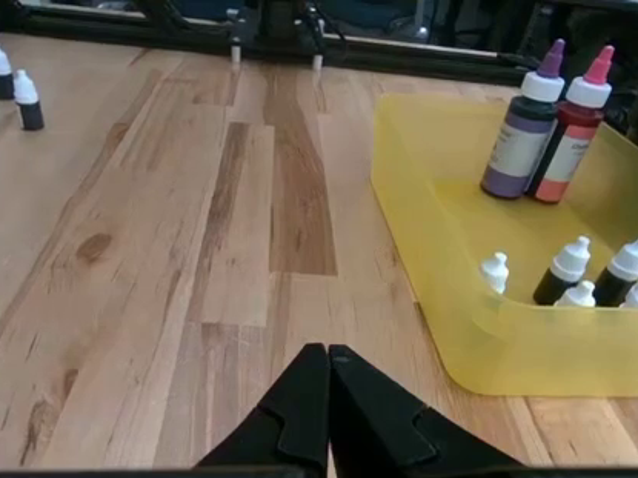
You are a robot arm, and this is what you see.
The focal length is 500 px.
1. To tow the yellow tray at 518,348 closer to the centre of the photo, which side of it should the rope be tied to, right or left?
left
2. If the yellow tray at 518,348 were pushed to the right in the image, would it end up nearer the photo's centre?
no
